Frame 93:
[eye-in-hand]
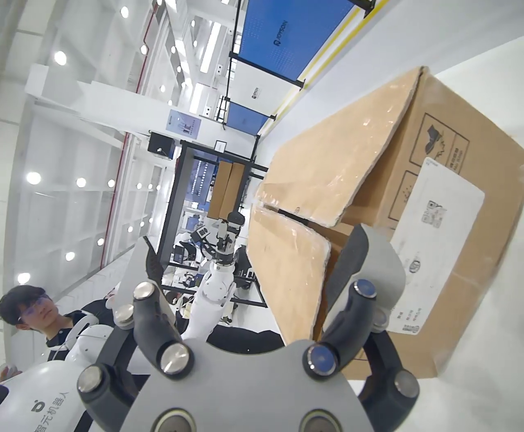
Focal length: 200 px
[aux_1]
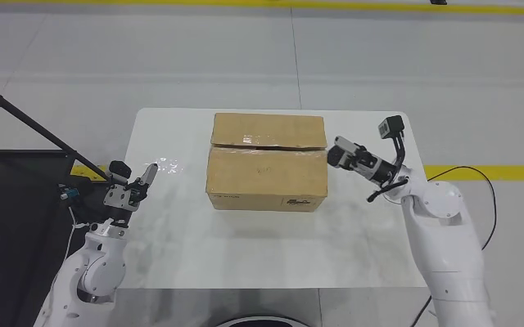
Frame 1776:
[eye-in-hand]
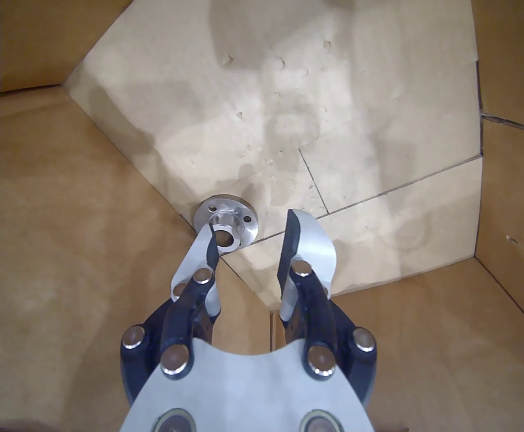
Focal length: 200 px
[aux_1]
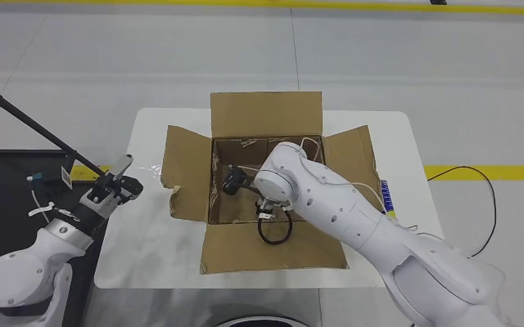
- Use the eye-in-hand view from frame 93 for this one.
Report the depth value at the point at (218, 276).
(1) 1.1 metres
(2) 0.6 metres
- (2) 0.6 metres
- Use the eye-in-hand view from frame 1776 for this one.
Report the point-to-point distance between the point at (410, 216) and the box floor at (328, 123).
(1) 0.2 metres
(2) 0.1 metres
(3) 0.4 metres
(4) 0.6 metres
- (2) 0.1 metres
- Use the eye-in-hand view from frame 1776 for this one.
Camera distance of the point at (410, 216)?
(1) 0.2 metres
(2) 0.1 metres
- (1) 0.2 metres
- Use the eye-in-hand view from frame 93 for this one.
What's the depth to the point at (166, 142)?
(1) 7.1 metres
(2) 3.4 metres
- (2) 3.4 metres
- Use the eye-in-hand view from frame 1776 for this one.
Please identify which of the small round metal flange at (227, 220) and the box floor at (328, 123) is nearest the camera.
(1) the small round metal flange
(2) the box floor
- (2) the box floor
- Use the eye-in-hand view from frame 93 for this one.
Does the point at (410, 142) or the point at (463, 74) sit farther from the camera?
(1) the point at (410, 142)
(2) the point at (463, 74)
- (2) the point at (463, 74)
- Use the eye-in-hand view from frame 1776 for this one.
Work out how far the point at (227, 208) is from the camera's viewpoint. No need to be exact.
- 0.2 metres.
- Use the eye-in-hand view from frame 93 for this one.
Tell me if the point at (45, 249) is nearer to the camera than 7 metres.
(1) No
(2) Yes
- (2) Yes
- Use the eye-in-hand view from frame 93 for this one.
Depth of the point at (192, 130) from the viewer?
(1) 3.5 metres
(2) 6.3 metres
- (1) 3.5 metres
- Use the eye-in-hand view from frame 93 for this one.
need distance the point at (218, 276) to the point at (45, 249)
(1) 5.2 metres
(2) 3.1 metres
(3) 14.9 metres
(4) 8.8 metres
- (1) 5.2 metres
